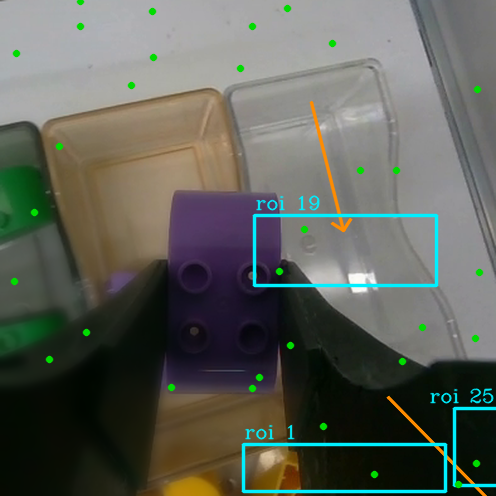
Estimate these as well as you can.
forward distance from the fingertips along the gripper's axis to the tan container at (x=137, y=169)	114 millimeters
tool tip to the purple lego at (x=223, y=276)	12 millimeters
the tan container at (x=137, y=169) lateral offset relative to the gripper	left by 54 millimeters
